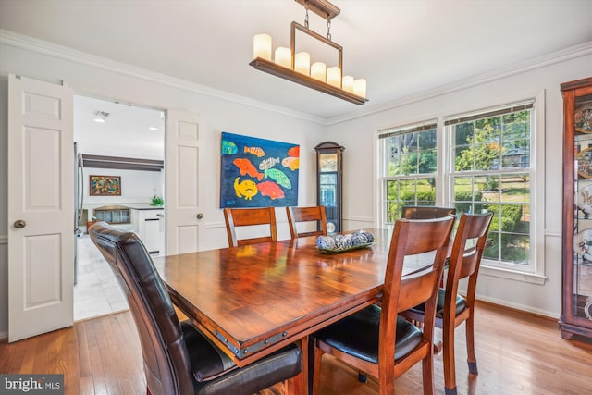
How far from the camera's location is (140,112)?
423 centimetres

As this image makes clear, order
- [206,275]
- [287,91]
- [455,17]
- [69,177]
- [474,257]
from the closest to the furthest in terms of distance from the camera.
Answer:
[206,275] < [474,257] < [455,17] < [69,177] < [287,91]

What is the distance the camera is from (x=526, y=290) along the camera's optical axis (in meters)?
2.70

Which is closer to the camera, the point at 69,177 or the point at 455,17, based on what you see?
the point at 455,17

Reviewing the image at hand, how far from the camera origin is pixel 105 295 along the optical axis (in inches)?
129

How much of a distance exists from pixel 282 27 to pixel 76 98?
3.26 m

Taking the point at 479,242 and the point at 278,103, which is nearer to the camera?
the point at 479,242

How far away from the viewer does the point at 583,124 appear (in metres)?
2.15

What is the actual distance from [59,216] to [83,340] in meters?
1.08

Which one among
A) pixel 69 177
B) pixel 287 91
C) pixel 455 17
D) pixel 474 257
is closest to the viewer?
pixel 474 257

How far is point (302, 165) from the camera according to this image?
441 centimetres

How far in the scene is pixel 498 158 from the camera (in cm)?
292

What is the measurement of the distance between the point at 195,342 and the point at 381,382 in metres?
0.79

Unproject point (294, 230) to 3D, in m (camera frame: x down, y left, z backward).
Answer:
(0.30, 0.01, -2.44)

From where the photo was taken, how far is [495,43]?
232 cm

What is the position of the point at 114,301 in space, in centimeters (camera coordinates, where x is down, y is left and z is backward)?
(119, 209, -311)

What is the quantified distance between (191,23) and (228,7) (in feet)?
1.19

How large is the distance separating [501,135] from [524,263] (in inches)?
53.1

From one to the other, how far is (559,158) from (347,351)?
2735 mm

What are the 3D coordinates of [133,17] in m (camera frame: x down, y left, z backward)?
(-1.33, 1.20, -2.00)

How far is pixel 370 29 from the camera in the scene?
6.97ft

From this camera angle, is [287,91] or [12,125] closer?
[12,125]

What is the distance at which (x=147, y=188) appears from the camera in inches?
387
